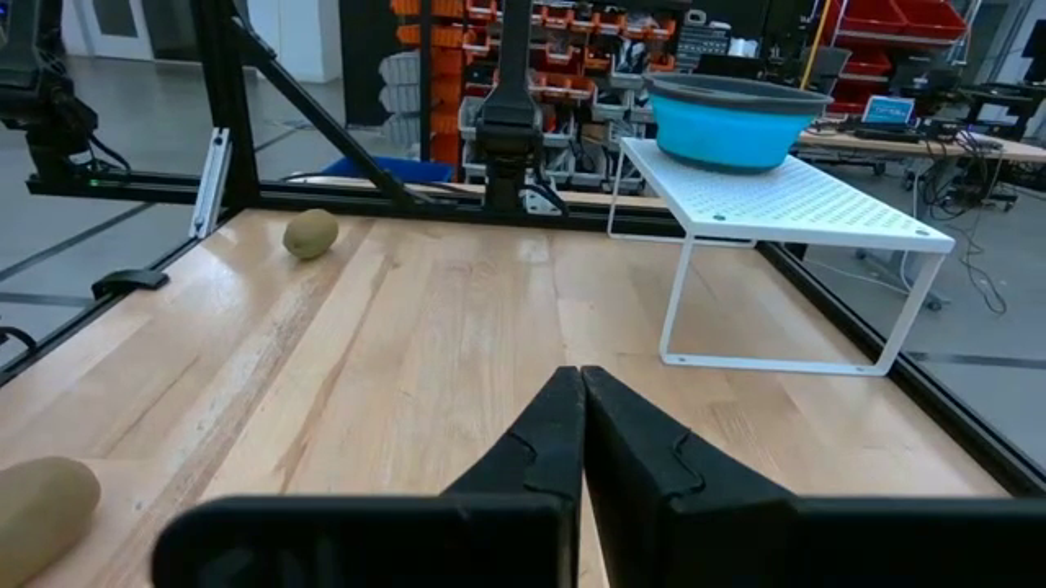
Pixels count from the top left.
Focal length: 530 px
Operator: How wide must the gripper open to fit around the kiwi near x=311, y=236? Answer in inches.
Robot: 2.5 inches
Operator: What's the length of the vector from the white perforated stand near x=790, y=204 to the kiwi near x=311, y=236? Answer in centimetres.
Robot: 49.4 centimetres
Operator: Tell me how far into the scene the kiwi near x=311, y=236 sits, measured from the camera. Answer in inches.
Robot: 23.3 inches
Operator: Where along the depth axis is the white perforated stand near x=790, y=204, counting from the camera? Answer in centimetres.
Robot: 47.1 centimetres
